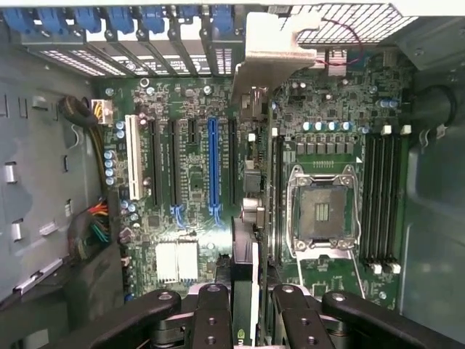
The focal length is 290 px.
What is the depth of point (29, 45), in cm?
18.4
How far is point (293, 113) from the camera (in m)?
0.30
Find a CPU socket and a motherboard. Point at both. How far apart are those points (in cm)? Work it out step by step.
CPU socket: pixel (322, 211), depth ~ 30.9 cm
Motherboard: pixel (192, 131), depth ~ 28.9 cm
Offset in the image plane ~ 16.1 cm
Depth offset = 30.9 - 28.9 = 2.0 cm
Distance = sqrt(offset in the image plane**2 + depth offset**2) = sqrt(16.1**2 + 2.0**2) = 16.2 cm
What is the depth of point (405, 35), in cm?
22.2
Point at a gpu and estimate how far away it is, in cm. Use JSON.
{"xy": [247, 250], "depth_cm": 13.1}
